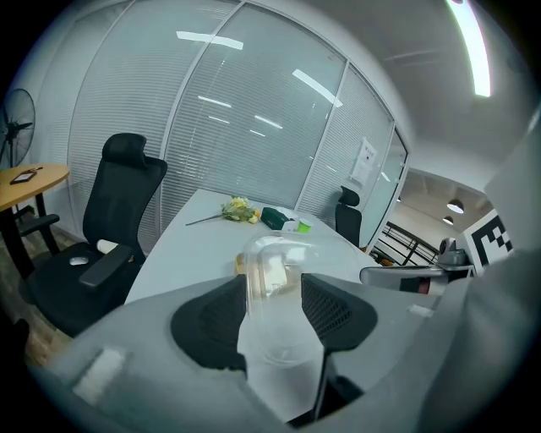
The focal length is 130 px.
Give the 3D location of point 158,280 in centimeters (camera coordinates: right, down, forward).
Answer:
(-22.2, 12.9, 18.7)

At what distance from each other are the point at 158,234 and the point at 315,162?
1426mm

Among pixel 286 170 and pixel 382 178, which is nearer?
pixel 286 170

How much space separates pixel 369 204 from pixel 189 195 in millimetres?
2143

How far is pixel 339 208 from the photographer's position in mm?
1050

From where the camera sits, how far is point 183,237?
33.3 centimetres

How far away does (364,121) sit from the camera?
100.0 centimetres

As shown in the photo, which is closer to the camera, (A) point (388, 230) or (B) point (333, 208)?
(B) point (333, 208)

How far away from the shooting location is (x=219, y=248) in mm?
353

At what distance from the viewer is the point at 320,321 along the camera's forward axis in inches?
2.59

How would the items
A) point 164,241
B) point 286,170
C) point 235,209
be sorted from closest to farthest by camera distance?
point 164,241 < point 235,209 < point 286,170

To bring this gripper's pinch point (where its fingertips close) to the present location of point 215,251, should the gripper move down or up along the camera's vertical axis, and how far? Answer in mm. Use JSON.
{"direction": "down", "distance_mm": 50}

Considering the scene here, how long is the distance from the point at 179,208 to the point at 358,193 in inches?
72.35

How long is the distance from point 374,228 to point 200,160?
9.087ft

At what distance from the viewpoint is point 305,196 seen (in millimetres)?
1120

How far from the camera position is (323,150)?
995 millimetres

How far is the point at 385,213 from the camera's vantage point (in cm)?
195.8

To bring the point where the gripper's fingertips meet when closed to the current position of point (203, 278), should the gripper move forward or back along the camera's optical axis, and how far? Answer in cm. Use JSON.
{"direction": "forward", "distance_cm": 13.2}

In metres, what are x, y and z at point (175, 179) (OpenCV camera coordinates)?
(-0.654, -0.241, 0.740)

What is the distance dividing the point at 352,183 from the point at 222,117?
1.389 m

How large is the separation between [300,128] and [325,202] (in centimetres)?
73.0

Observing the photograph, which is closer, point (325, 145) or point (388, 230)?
point (325, 145)

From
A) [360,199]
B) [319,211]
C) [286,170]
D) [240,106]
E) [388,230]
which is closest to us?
[240,106]

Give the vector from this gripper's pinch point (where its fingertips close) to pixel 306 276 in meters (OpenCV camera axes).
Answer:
(0.018, -0.007, -0.022)

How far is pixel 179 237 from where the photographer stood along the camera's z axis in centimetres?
32.4

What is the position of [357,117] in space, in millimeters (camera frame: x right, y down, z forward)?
(876, -989, 955)

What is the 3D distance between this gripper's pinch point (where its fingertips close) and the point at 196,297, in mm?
74
